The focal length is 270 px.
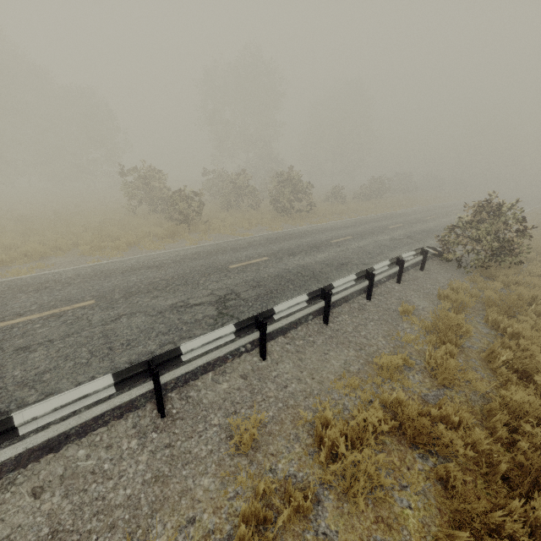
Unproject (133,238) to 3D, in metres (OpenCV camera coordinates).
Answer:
(-6.78, -1.56, 13.35)

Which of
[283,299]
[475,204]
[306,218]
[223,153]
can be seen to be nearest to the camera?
[283,299]

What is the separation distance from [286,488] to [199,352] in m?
2.28

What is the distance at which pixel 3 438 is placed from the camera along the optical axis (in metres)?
3.05

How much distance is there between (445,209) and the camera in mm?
25844

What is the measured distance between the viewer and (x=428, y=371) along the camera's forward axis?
16.4ft

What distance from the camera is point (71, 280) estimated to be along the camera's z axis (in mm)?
8219

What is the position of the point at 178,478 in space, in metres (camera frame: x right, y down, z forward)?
(-1.13, 2.55, 3.32)

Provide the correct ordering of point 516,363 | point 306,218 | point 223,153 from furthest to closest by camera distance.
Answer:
point 223,153 → point 306,218 → point 516,363

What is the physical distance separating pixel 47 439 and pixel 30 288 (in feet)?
19.0

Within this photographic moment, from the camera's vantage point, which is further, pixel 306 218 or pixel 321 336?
pixel 306 218

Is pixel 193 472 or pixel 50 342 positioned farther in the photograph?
pixel 50 342

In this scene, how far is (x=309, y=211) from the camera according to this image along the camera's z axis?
72.4 feet

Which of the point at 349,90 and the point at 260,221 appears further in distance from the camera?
the point at 349,90

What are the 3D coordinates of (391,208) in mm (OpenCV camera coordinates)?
(12402, -6352, 27656)

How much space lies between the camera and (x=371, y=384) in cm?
486

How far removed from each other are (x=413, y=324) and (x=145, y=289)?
721 centimetres

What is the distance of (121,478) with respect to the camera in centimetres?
330

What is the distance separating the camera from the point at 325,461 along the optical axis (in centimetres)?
340

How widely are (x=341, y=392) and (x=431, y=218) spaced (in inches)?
792

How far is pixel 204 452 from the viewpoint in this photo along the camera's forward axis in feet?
11.9
